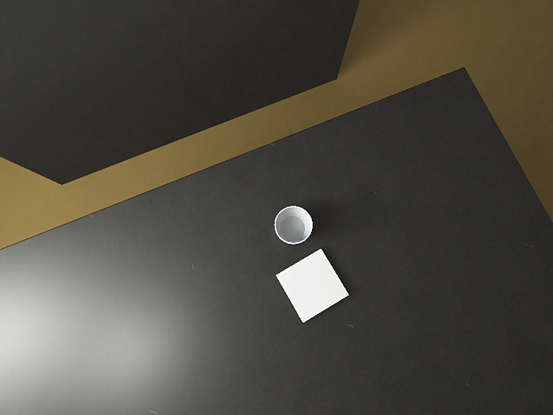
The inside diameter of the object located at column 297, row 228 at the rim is 56 millimetres.
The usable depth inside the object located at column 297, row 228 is 40 millimetres.
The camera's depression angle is 79°.
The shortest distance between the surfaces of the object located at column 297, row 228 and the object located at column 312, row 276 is 27 millimetres.
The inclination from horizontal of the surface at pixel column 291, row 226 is 0°.
